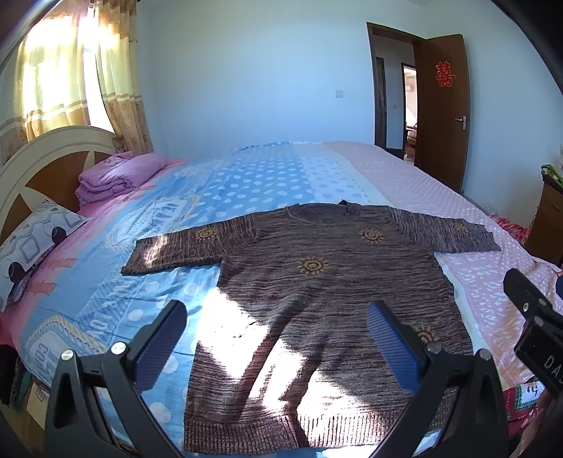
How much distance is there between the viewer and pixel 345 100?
6.222 ft

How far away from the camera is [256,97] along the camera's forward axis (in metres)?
1.90

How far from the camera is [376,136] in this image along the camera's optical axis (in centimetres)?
213.2

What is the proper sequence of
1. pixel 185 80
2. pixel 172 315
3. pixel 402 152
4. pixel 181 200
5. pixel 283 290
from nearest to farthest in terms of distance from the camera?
1. pixel 172 315
2. pixel 283 290
3. pixel 181 200
4. pixel 185 80
5. pixel 402 152

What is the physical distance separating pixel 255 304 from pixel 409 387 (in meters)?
0.26

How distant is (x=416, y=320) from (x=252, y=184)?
64.4 centimetres

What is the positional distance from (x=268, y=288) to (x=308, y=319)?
0.275 ft

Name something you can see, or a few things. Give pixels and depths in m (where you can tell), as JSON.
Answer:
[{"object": "brown knitted sweater", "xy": [317, 299], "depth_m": 0.291}, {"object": "folded pink quilt", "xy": [116, 176], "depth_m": 0.882}, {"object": "patterned pillow", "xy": [32, 243]}]

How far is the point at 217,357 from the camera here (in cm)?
23.3

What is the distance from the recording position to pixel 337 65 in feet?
5.49

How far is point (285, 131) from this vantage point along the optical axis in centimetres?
210.4

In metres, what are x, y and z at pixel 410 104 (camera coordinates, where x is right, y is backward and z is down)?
(2.714, -3.024, -2.698)

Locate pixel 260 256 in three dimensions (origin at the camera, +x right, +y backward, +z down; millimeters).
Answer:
(-25, -392, 30)

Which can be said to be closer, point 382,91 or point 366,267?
point 366,267

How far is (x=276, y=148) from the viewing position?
1.28 m

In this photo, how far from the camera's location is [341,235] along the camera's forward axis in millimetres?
413

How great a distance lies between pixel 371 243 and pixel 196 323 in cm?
33.2

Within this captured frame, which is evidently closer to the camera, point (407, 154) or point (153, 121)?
point (153, 121)
